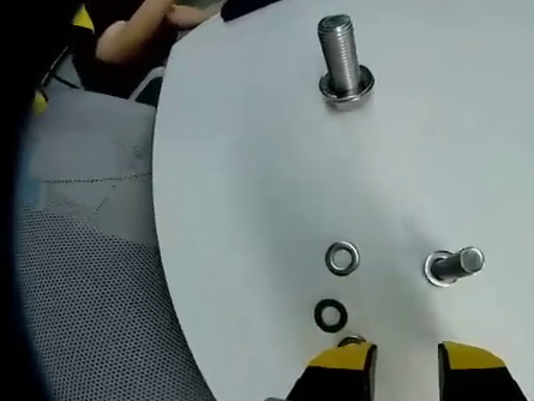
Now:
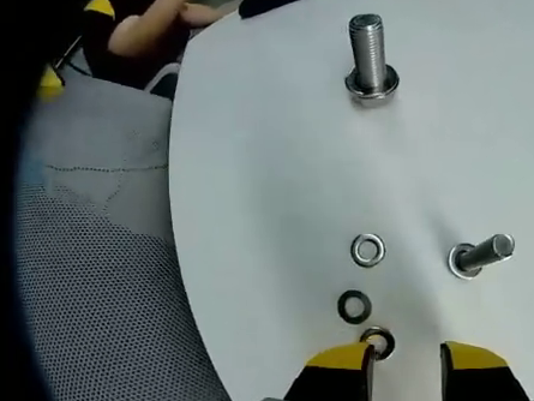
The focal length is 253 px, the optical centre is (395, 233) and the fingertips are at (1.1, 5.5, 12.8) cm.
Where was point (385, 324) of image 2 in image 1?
[362, 333]
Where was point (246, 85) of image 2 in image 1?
[225, 90]
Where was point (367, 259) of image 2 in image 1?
[342, 268]
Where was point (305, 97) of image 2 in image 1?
[280, 102]
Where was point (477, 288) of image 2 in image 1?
[455, 295]
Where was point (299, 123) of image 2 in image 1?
[274, 129]
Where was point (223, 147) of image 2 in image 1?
[204, 153]
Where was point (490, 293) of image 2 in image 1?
[469, 299]
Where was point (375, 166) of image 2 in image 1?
[349, 172]
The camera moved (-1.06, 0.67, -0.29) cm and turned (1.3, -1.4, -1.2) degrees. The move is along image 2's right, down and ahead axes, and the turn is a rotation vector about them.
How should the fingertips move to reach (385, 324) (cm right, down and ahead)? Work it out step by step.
In image 1: (362, 333)
Lens distortion: too large to triangulate
Estimated depth ≈ 13.2 cm
Right of the camera ≈ -0.5 cm
Down from the camera ≈ 5.0 cm
Offset = (right, down, depth) - fingertips = (-0.5, 5.0, 13.2) - (1.1, 5.5, 12.8) = (-1.6, -0.5, 0.4) cm
Is that point where the fingertips would close? yes
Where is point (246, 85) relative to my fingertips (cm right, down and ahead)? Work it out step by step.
In image 1: (225, 90)
Lens distortion: too large to triangulate
Estimated depth ≈ 17.3 cm
Right of the camera ≈ -13.7 cm
Down from the camera ≈ -13.6 cm
Offset = (right, down, depth) - fingertips = (-13.7, -13.6, 17.3) - (1.1, 5.5, 12.8) = (-14.8, -19.1, 4.5) cm
Is that point where the fingertips would close? no
